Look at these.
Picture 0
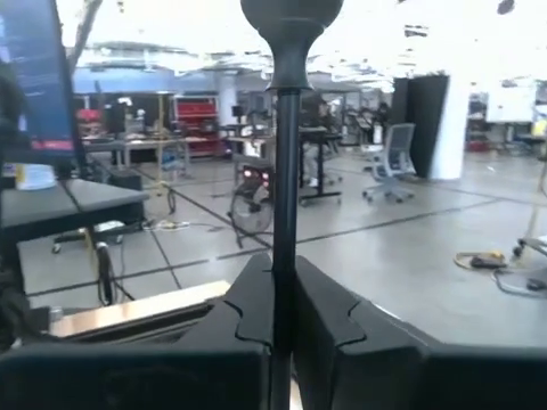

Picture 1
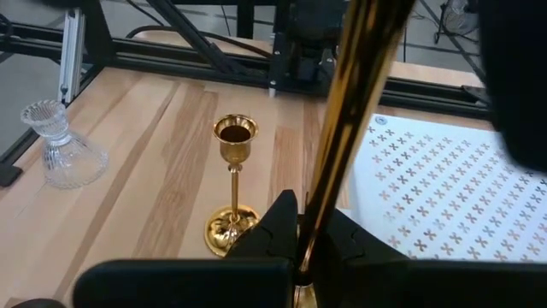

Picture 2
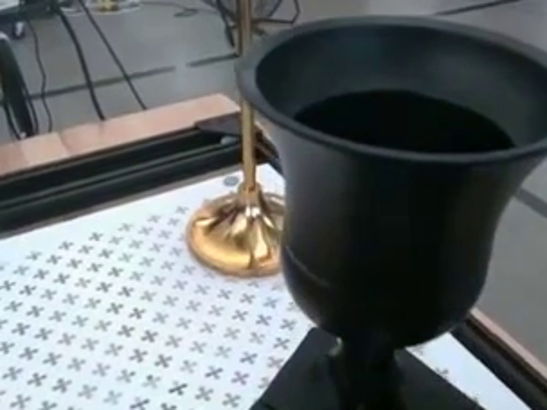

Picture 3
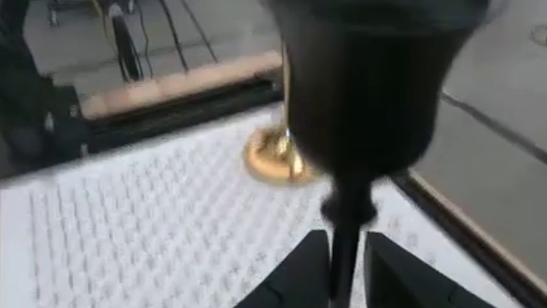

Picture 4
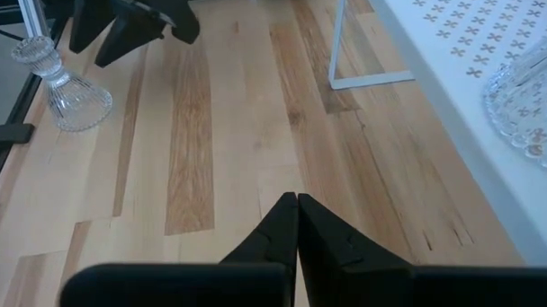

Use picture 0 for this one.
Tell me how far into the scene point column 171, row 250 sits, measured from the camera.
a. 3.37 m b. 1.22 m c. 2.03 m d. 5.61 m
a

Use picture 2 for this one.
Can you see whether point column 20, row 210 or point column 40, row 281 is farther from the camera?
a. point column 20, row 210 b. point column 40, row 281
a

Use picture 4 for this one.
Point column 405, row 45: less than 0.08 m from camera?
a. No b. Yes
a

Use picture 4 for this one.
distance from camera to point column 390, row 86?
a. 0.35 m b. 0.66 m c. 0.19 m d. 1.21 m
a

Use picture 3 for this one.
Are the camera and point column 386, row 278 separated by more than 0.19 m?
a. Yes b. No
b

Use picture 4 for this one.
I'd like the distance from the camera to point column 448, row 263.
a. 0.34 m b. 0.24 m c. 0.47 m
b

